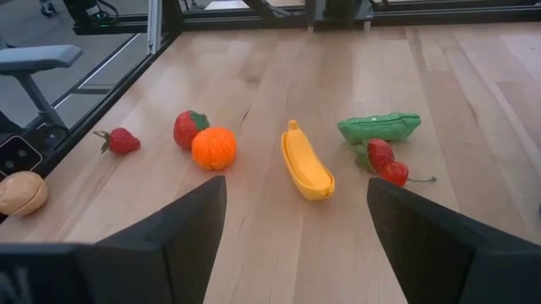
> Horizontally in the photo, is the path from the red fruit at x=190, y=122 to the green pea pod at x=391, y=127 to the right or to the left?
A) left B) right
B
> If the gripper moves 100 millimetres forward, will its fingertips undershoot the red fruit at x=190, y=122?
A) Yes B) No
A
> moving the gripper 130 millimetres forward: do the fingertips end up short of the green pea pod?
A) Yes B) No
A
